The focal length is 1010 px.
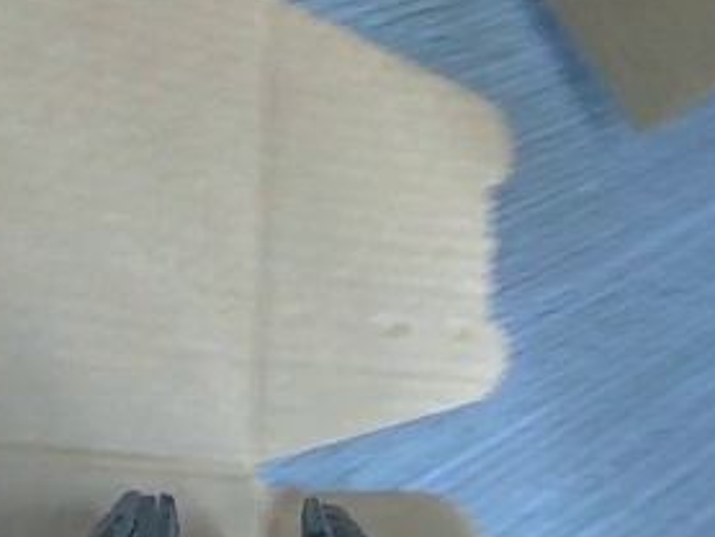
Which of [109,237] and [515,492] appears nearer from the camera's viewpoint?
[109,237]

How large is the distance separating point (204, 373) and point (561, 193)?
90 mm

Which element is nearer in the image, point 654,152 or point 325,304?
point 325,304

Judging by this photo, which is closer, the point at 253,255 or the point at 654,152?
the point at 253,255

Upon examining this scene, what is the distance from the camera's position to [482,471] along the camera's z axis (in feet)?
0.632

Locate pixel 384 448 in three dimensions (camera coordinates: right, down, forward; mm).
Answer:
(5, 33, 183)

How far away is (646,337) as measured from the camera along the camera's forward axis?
0.727 feet

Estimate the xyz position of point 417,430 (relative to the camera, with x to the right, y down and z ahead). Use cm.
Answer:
(1.1, 3.0, 18.8)

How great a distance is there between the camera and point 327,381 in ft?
0.593

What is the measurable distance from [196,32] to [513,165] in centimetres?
7.0

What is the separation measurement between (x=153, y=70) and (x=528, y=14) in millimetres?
88

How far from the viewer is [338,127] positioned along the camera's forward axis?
0.195 m

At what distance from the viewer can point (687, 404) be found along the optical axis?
0.223 meters

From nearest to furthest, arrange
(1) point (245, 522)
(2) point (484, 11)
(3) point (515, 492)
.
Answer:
(1) point (245, 522) → (3) point (515, 492) → (2) point (484, 11)

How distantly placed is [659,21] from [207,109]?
0.094 m

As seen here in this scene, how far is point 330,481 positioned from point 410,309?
0.037 m

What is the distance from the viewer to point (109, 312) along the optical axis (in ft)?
0.537

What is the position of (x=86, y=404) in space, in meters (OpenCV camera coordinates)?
(-0.044, 0.022, 0.158)

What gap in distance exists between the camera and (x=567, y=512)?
0.657 ft

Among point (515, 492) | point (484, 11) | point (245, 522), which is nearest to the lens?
point (245, 522)

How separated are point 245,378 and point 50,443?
3.6cm

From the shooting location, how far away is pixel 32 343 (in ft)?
0.512

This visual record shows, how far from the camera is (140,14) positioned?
0.180 metres
